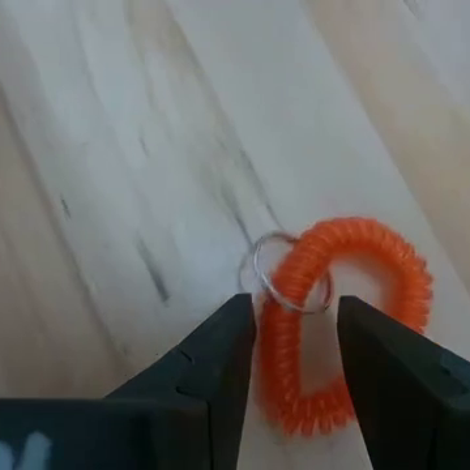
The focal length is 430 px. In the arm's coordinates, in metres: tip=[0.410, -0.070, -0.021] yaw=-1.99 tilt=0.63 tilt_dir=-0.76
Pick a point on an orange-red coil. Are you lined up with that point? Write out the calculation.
Orange-red coil: at (313, 411)
Where the gripper would land if lowered straight down: (294, 310)
Gap right in the picture ~ 0.002 m
Gap up in the picture ~ -0.023 m
Picture right, in the arm's axes = (cos(yaw), sin(yaw)) = (cos(-1.99), sin(-1.99)) = (-0.407, -0.913)
Picture up, in the arm's axes = (-sin(yaw), cos(yaw)) = (0.913, -0.407)
Move = gap right * picture right + gap up * picture up = 0.002 * (-0.407, -0.913) + (-0.023) * (0.913, -0.407) = (-0.022, 0.008) m
New position = tip + move = (0.410, -0.070) + (-0.022, 0.008) = (0.388, -0.062) m
Distance to move = sqrt((-0.022)**2 + 0.008**2) = 0.023 m
Lined up (within 0.02 m)? 0.023 >= 0.02, so no
